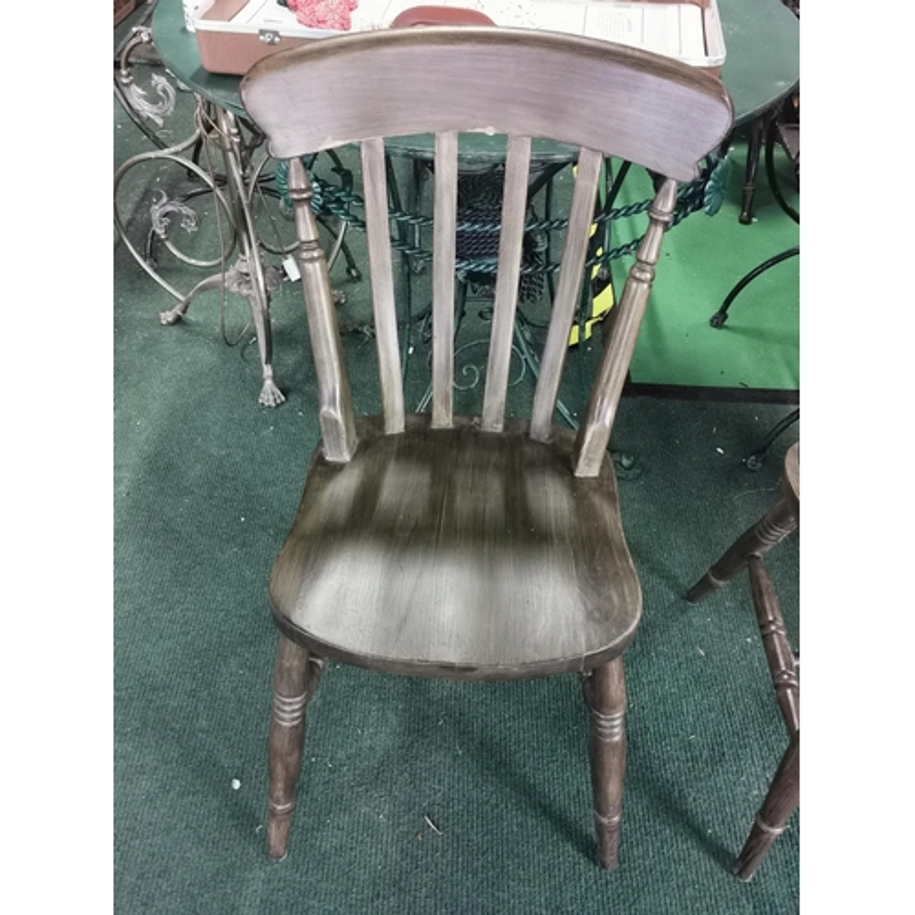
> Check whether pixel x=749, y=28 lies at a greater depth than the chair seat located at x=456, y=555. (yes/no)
yes
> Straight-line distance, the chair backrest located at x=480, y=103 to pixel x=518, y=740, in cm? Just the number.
79.7
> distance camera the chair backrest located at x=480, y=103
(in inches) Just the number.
43.1
